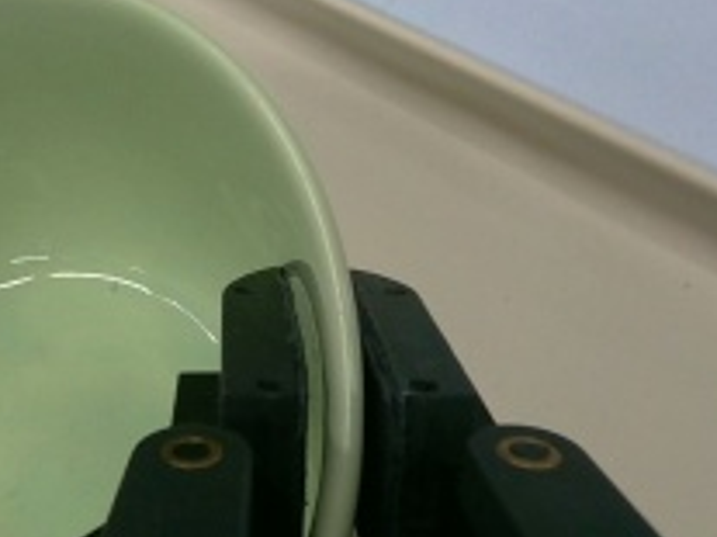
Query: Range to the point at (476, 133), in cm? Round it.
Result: 15 centimeters
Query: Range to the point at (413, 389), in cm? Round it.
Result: 7 centimeters
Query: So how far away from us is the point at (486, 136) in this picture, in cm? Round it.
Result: 15 centimeters
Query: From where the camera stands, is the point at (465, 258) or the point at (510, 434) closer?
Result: the point at (510, 434)
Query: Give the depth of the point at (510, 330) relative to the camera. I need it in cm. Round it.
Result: 13 centimeters
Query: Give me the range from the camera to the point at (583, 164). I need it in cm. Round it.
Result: 14 centimeters
